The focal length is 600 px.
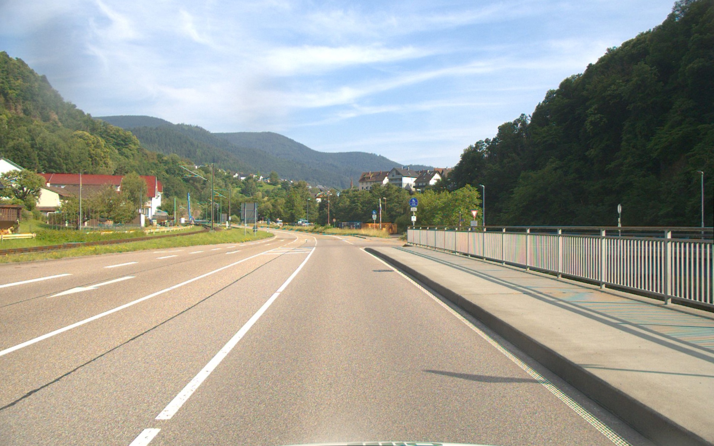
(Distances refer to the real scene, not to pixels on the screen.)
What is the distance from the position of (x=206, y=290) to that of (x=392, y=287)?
440cm

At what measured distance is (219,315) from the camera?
9929mm

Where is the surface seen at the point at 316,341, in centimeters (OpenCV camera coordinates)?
(-60, 151, 776)

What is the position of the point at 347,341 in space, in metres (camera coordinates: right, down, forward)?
(-0.19, 1.52, 7.87)

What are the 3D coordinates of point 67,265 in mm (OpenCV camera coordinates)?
(-10331, 1550, 21007)

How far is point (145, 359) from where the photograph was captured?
658 cm

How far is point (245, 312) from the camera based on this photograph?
34.1 ft

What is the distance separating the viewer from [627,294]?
10.8 m

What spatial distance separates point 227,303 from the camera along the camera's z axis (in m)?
11.3

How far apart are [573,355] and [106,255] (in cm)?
2529

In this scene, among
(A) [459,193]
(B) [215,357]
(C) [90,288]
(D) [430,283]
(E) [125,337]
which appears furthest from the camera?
(A) [459,193]

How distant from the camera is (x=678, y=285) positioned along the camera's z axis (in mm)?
9548

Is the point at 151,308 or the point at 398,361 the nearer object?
the point at 398,361

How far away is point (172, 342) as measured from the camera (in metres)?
7.59

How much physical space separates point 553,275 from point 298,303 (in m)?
6.89

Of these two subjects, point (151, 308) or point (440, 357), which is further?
point (151, 308)

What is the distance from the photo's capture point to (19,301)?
11226 mm

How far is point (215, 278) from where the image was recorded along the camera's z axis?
1667 cm

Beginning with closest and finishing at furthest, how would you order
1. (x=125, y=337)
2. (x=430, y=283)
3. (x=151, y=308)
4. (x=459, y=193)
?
1. (x=125, y=337)
2. (x=151, y=308)
3. (x=430, y=283)
4. (x=459, y=193)

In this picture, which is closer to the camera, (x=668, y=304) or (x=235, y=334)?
(x=235, y=334)

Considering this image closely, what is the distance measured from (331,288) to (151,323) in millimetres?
5870

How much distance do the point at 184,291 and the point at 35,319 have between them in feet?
13.9

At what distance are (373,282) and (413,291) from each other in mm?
2540
